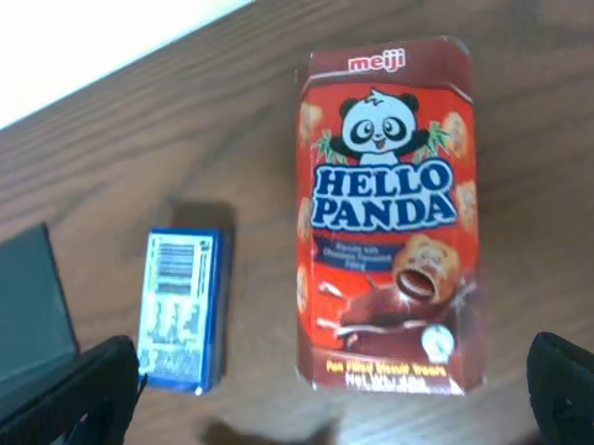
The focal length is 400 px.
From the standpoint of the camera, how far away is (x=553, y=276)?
176 millimetres

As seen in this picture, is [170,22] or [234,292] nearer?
[234,292]

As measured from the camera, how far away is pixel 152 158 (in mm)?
238

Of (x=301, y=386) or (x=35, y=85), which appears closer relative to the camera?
(x=301, y=386)

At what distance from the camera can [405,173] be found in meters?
0.157

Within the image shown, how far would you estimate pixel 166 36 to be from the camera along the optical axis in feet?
0.811

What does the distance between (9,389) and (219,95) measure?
8.15 inches

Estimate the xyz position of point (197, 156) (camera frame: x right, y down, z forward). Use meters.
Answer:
(-0.056, -0.037, 0.231)

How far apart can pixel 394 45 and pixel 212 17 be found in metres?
0.126

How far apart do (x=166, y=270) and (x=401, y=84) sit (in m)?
0.139

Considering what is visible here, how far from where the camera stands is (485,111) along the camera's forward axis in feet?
0.632

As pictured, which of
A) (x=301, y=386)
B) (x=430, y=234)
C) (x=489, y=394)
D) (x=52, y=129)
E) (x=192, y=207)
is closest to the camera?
(x=430, y=234)

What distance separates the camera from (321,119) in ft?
0.563

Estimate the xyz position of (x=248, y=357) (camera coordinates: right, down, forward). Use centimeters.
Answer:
(-2.5, 7.0, 20.9)

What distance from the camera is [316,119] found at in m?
0.173

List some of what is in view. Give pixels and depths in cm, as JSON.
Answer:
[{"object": "blue box", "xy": [181, 310], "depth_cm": 19.6}, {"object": "red box", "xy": [385, 216], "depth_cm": 15.7}]

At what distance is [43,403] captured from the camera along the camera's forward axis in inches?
2.77

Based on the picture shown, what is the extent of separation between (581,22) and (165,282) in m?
0.241
